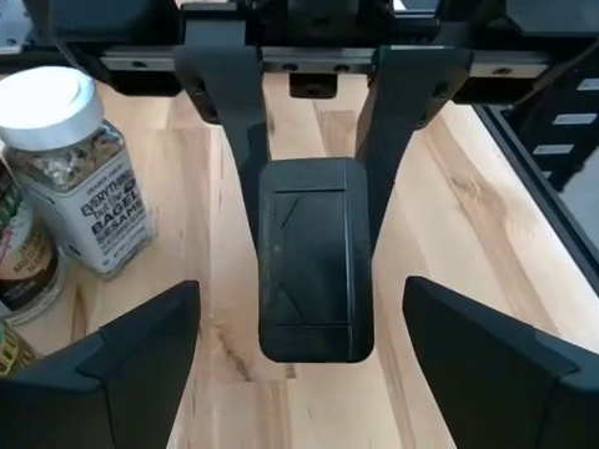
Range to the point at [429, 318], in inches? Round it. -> 4 inches
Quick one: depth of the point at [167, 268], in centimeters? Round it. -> 24 centimeters
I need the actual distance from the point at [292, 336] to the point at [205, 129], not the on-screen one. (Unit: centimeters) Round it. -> 25 centimeters
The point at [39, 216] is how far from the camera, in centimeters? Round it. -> 19 centimeters
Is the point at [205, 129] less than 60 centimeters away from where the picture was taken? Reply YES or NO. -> YES
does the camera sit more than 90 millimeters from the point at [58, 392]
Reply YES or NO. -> NO
